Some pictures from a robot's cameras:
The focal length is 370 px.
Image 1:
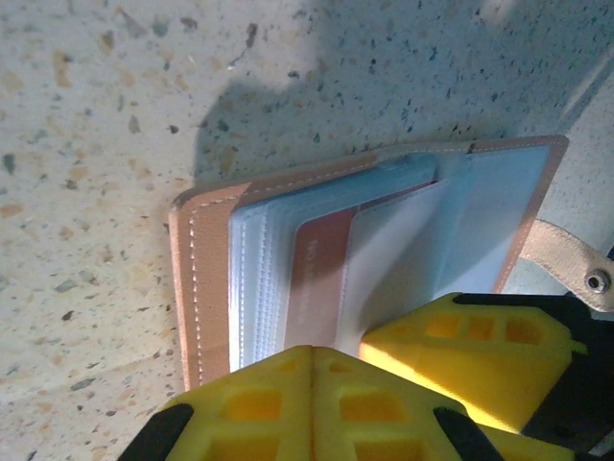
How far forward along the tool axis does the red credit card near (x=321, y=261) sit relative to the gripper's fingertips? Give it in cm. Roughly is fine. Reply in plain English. Around 2 cm forward.
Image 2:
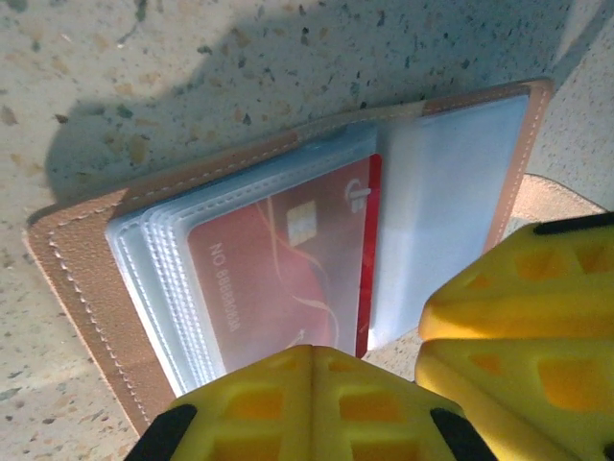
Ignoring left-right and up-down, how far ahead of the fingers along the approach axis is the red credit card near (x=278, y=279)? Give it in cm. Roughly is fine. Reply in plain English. Still 1 cm.
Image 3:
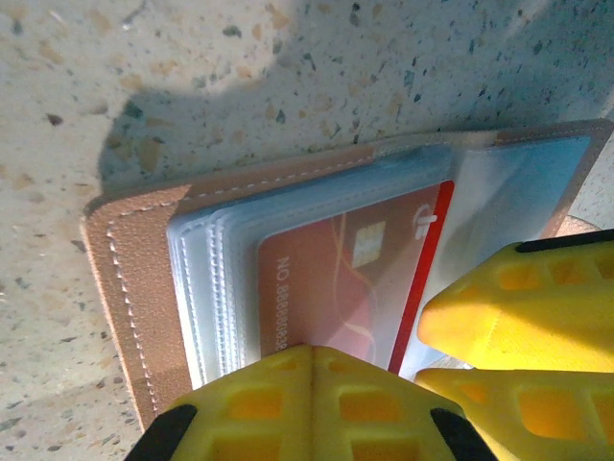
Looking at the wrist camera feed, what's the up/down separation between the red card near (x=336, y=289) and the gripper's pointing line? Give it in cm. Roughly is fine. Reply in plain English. Offset is 2 cm up.
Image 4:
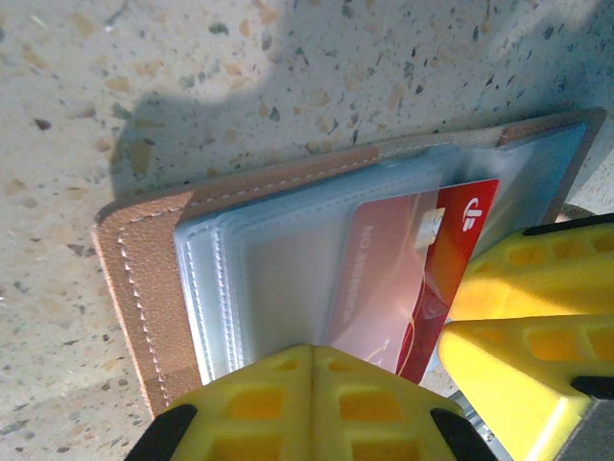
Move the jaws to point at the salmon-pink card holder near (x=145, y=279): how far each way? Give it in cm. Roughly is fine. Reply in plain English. Slide 3 cm to the left and 3 cm up.
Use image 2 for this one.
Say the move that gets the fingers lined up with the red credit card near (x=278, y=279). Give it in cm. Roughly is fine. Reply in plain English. Adjust 1 cm to the left and 2 cm up.
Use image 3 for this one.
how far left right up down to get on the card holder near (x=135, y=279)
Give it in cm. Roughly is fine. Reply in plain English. That's 3 cm to the left and 3 cm up.
